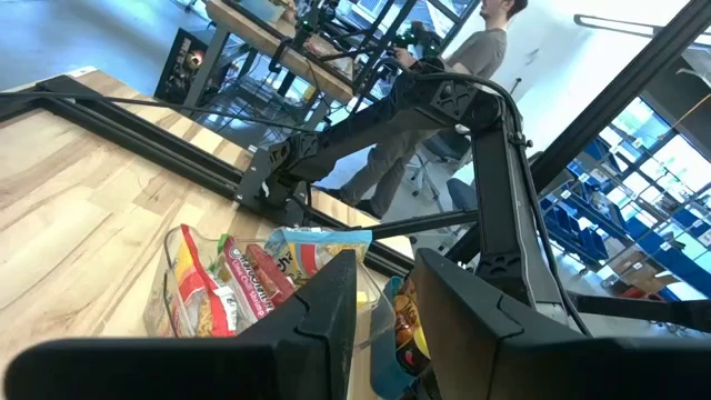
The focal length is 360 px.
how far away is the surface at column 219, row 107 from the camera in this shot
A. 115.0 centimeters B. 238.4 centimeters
B.
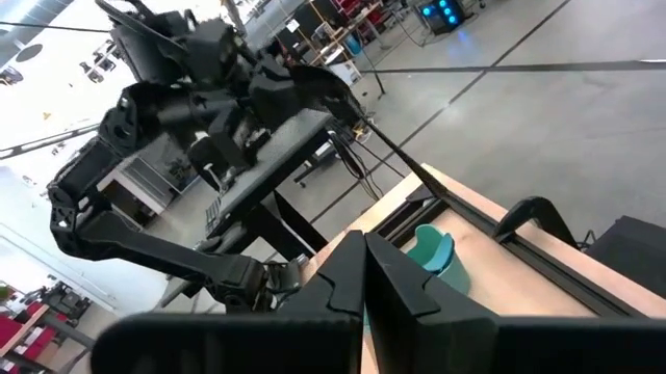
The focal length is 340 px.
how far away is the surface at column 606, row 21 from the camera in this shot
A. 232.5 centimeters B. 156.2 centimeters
A.
